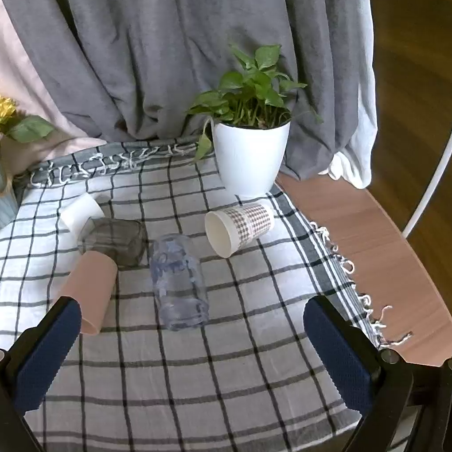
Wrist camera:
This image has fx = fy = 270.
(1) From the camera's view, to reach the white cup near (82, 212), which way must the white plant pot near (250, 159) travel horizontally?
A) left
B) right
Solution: A) left
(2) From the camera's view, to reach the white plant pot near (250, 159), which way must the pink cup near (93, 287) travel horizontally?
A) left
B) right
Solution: B) right
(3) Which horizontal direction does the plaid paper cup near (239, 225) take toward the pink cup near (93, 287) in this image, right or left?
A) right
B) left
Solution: B) left
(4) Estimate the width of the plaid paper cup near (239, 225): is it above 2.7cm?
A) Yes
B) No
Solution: A) Yes
